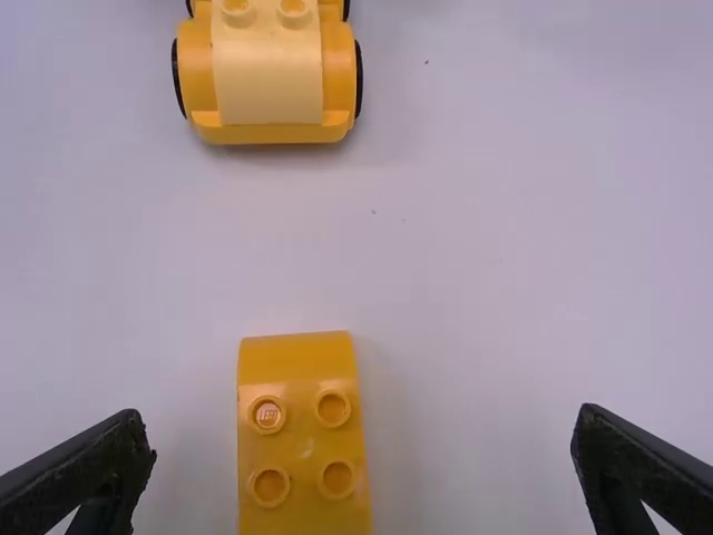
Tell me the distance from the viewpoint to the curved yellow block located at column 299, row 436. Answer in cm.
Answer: 10.5
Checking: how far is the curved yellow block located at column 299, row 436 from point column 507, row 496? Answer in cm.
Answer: 6.8
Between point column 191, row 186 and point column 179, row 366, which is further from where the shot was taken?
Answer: point column 191, row 186
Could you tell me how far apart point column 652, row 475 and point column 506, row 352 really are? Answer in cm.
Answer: 7.4
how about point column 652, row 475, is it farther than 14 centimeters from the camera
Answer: no
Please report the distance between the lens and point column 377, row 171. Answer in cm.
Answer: 16.1
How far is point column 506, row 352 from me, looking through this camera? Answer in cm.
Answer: 14.3
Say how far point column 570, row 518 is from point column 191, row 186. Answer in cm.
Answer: 16.0
